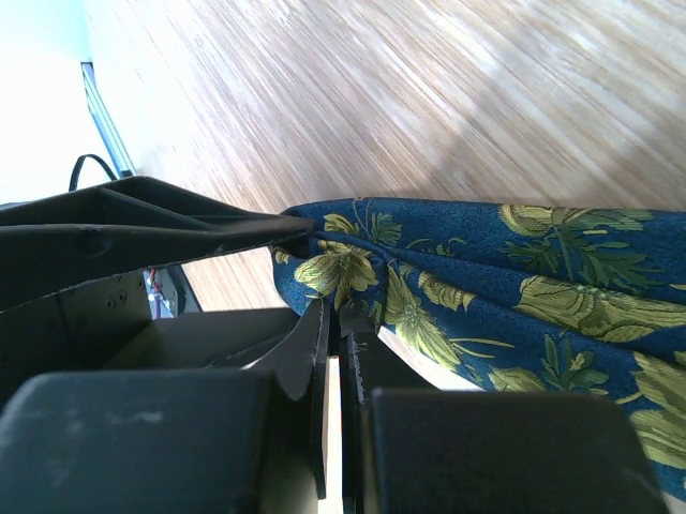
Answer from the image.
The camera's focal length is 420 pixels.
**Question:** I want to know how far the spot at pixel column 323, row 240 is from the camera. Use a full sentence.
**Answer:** Looking through the camera, the spot at pixel column 323, row 240 is about 158 mm away.

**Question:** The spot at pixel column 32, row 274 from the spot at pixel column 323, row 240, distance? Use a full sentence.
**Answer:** In the real scene, the spot at pixel column 32, row 274 and the spot at pixel column 323, row 240 are separated by 89 mm, point to point.

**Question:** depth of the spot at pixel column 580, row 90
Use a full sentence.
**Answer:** The camera depth at the spot at pixel column 580, row 90 is 89 mm.

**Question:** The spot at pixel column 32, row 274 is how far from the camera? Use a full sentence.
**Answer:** The depth of the spot at pixel column 32, row 274 is 108 mm.

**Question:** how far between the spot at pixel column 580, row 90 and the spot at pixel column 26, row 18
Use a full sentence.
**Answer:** The 3D distance between the spot at pixel column 580, row 90 and the spot at pixel column 26, row 18 comes to 683 mm.

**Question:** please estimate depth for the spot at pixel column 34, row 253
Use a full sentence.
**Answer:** From the viewpoint of this photo, the spot at pixel column 34, row 253 is 108 mm away.

